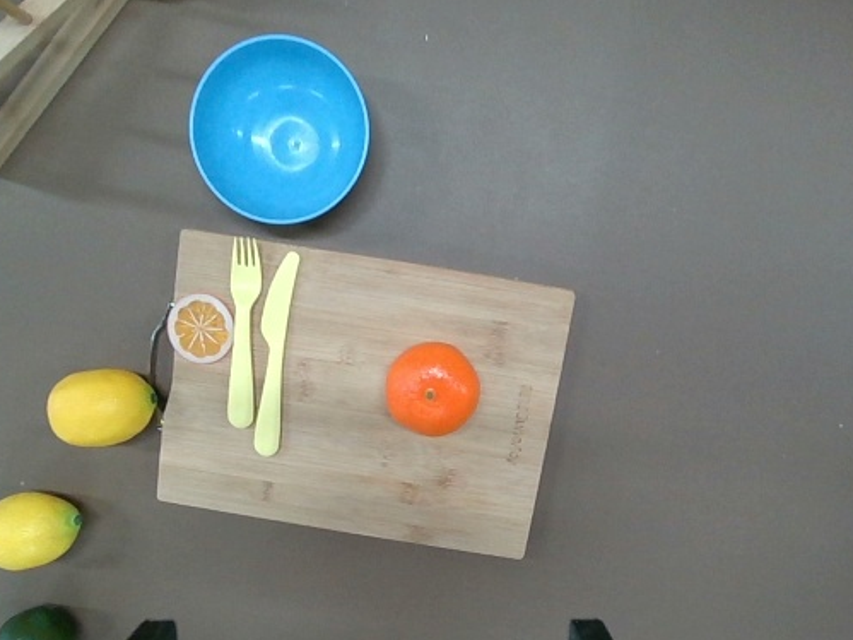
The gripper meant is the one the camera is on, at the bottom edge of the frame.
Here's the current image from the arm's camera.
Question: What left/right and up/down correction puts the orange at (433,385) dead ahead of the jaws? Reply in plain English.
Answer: 22 millimeters to the right and 31 millimeters up.

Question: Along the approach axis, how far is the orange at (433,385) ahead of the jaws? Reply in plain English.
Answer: Roughly 339 millimeters.

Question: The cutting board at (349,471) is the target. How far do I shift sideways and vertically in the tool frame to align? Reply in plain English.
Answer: Move 49 millimeters to the left and 49 millimeters down.

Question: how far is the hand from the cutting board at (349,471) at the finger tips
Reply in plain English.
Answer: Estimated at 413 millimeters.

